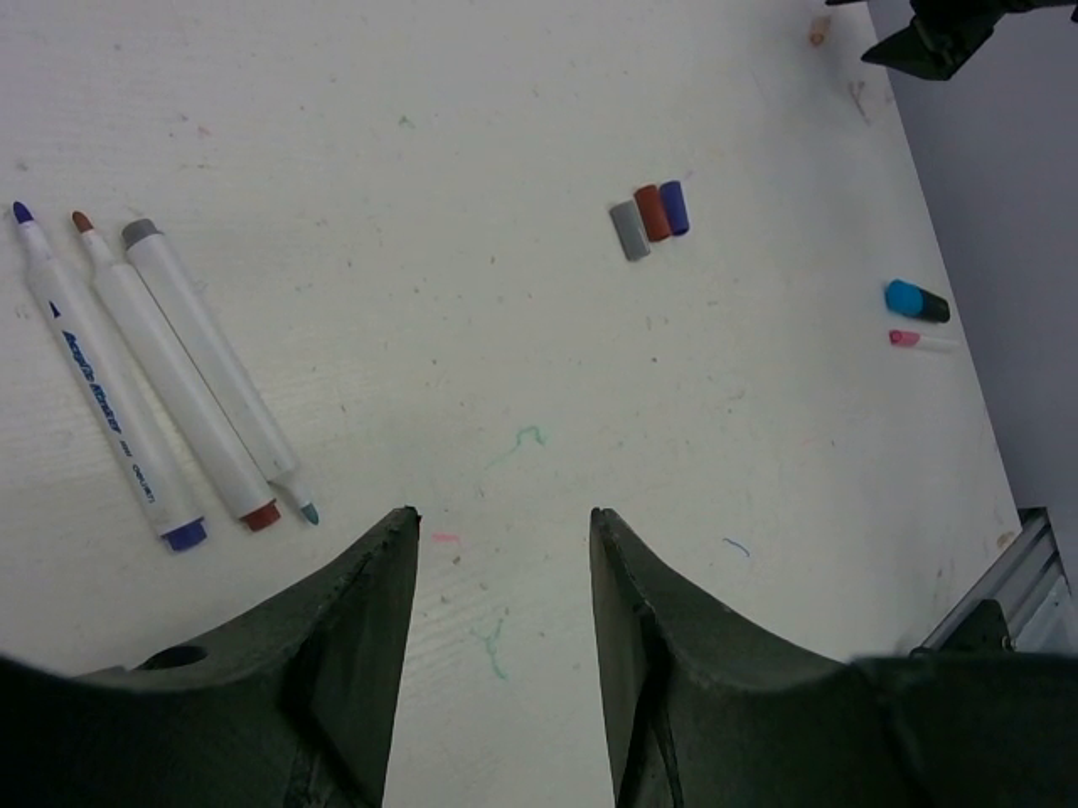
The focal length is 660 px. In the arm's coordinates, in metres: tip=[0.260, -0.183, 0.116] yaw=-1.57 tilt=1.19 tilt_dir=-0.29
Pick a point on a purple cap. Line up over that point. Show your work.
Purple cap: at (189, 534)
Where the gripper would land: (344, 540)
Error right in the picture ≈ -0.051 m
Error up in the picture ≈ 0.000 m
Picture right, in the arm's axes = (cos(yaw), sin(yaw)) = (cos(-1.57), sin(-1.57)) = (0.001, -1.000)
Picture up, in the arm's axes = (-sin(yaw), cos(yaw)) = (1.000, 0.001)
Move = error right × picture right + error up × picture up = -0.051 × (0.001, -1.000) + 0.000 × (1.000, 0.001) = (0.000, 0.051) m
Goal = tip + move = (0.260, -0.183) + (0.000, 0.051) = (0.260, -0.132) m
Distance to move = √(0.000² + 0.051²) = 0.051 m
Lined up already (within 0.02 m)? 0.051 ≥ 0.02, so no
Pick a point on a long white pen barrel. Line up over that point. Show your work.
Long white pen barrel: at (91, 349)
Where the gripper would land: (344, 540)
Error right in the picture ≈ -0.084 m
Error up in the picture ≈ 0.053 m
Picture right, in the arm's axes = (cos(yaw), sin(yaw)) = (cos(-1.57), sin(-1.57)) = (0.001, -1.000)
Picture up, in the arm's axes = (-sin(yaw), cos(yaw)) = (1.000, 0.001)
Move = error right × picture right + error up × picture up = -0.084 × (0.001, -1.000) + 0.053 × (1.000, 0.001) = (0.053, 0.084) m
Goal = tip + move = (0.260, -0.183) + (0.053, 0.084) = (0.313, -0.099) m
Distance to move = √(0.053² + 0.084²) = 0.099 m
Lined up already (within 0.02 m)? 0.099 ≥ 0.02, so no
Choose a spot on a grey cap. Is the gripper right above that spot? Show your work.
Grey cap: at (627, 219)
Where the gripper would land: (344, 540)
Error right in the picture ≈ 0.138 m
Error up in the picture ≈ 0.174 m
Picture right, in the arm's axes = (cos(yaw), sin(yaw)) = (cos(-1.57), sin(-1.57)) = (0.001, -1.000)
Picture up, in the arm's axes = (-sin(yaw), cos(yaw)) = (1.000, 0.001)
Move = error right × picture right + error up × picture up = 0.138 × (0.001, -1.000) + 0.174 × (1.000, 0.001) = (0.174, -0.138) m
Goal = tip + move = (0.260, -0.183) + (0.174, -0.138) = (0.434, -0.321) m
Distance to move = √(0.174² + (-0.138)²) = 0.222 m
Lined up (within 0.02 m)? 0.222 ≥ 0.02, so no
